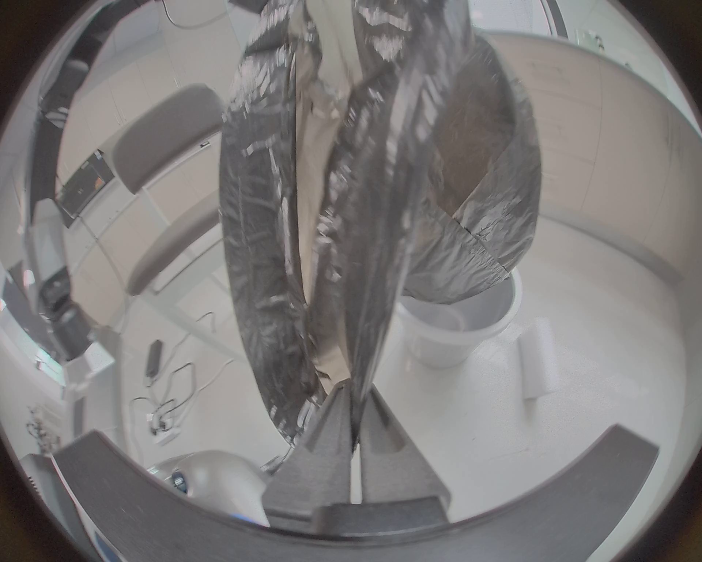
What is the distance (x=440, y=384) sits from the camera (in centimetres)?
39.2

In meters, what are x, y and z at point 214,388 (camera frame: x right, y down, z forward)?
(-0.494, 0.383, 0.533)

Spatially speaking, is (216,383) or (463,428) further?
(216,383)

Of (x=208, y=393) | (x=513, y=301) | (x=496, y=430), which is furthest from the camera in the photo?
(x=208, y=393)

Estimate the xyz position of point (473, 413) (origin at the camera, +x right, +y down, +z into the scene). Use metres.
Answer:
(0.271, 0.292, 0.324)

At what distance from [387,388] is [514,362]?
1.081 feet

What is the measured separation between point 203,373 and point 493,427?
943 mm

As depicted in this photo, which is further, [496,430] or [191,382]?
[191,382]

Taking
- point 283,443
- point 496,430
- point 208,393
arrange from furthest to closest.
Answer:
point 208,393
point 283,443
point 496,430

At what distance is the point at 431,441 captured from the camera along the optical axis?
1.028ft

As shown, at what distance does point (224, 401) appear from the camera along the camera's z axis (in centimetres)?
49.2

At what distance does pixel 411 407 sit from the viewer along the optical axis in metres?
0.377

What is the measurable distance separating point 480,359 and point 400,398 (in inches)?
8.64

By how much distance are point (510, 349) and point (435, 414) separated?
0.254 metres

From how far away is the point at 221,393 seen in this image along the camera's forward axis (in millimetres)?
515

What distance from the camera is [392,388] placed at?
0.420m

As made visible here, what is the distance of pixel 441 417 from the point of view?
0.342 meters

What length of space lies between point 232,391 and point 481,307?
0.767 meters

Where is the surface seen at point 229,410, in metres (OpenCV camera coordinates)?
(-0.389, 0.411, 0.467)

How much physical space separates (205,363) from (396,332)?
0.751 m

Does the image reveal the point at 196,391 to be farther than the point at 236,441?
Yes

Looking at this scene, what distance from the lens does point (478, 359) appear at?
397 mm

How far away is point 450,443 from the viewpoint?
0.976ft
